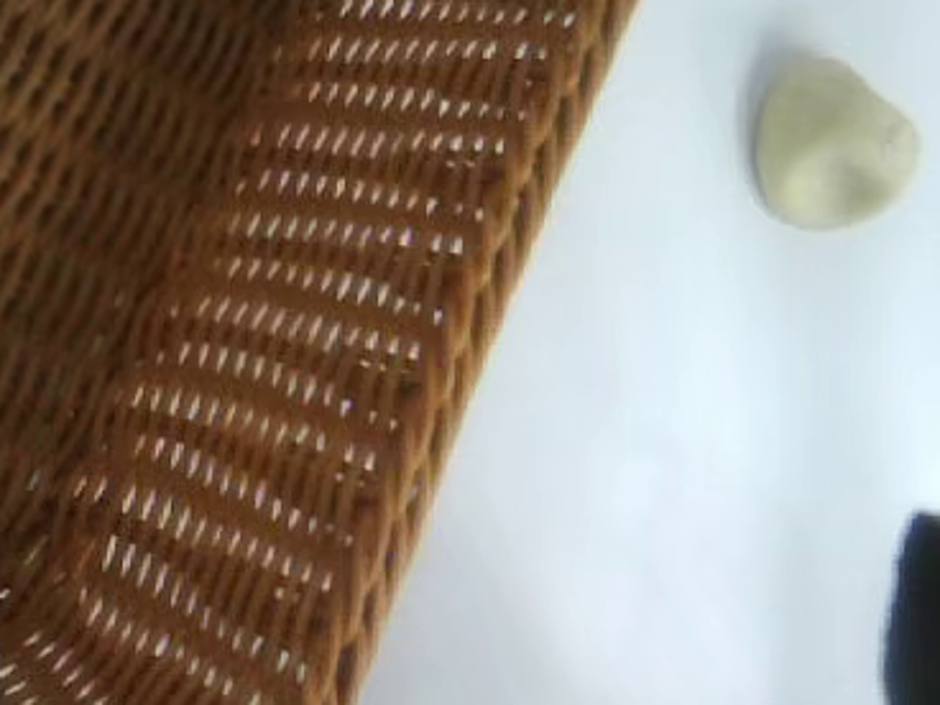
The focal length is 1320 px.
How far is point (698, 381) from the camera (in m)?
0.450
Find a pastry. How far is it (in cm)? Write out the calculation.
Position in the image: (831, 139)
Edge pixels: (768, 92), (883, 207)
Span in the image = sqrt((883 - 768)^2 + (207 - 92)^2) = 163 px
Physical span: about 5.6 cm
Depth = focal length * physical span / span in the image = 1320 * 5.6 / 163 = 45.3 cm
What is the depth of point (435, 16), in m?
0.281
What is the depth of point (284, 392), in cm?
26.5
